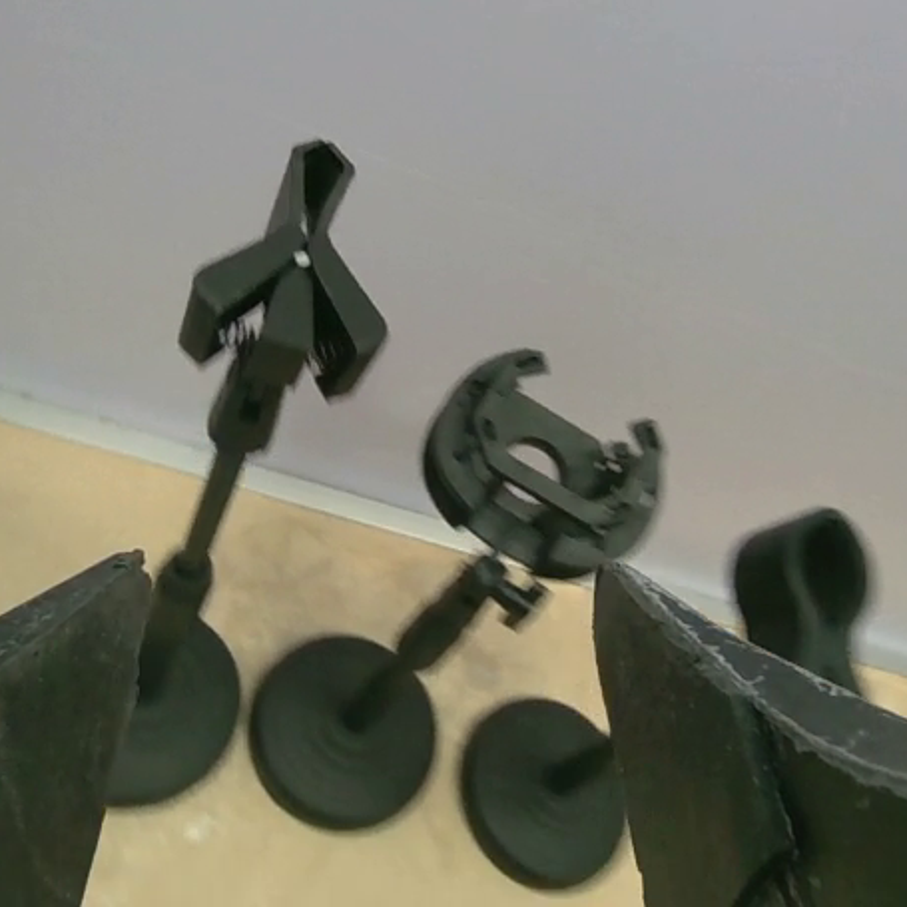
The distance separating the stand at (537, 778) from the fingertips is 394 mm.
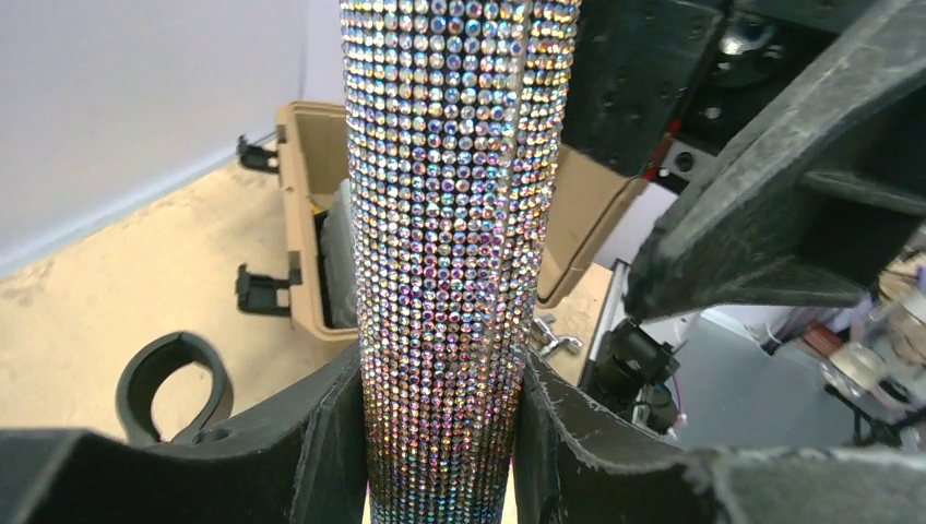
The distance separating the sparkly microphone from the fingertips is 99 mm.
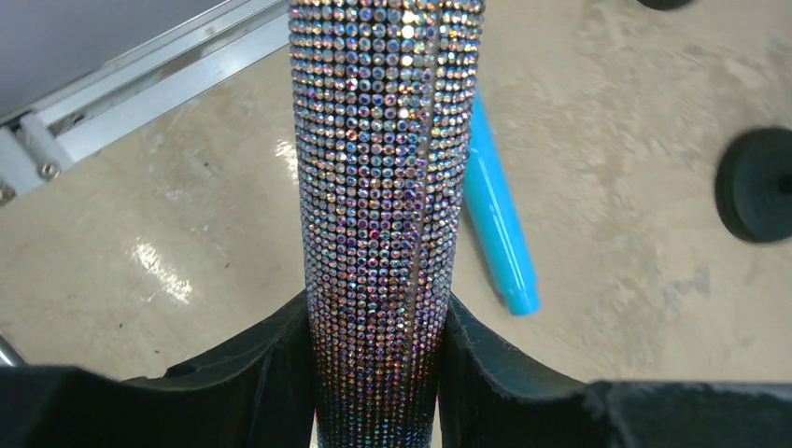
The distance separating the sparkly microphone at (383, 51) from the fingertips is 97 mm.
